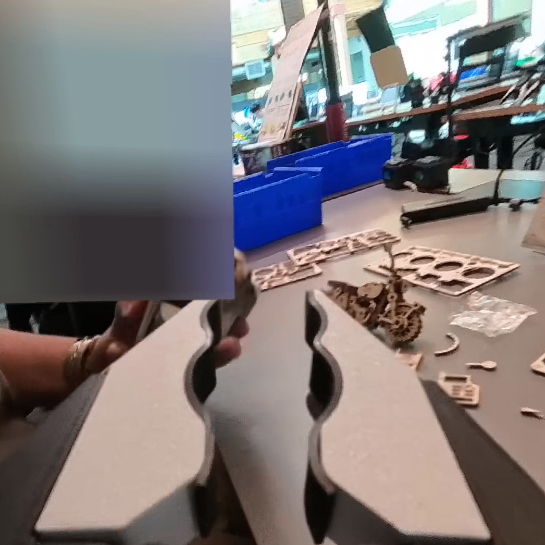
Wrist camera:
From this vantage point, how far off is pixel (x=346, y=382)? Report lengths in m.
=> ~0.090 meters
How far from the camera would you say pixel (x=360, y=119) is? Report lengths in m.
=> ~3.321 meters
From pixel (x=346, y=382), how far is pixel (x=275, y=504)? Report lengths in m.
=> ~0.194 meters
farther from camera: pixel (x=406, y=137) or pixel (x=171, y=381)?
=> Pixel (x=406, y=137)
